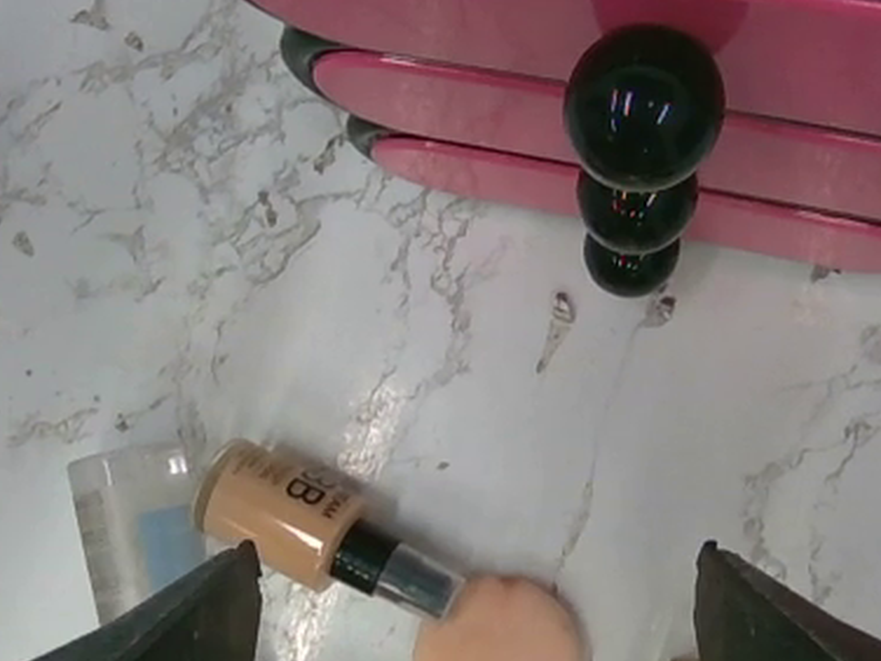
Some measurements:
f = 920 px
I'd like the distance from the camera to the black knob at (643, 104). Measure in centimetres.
16.7

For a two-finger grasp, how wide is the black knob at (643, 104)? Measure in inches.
1.2

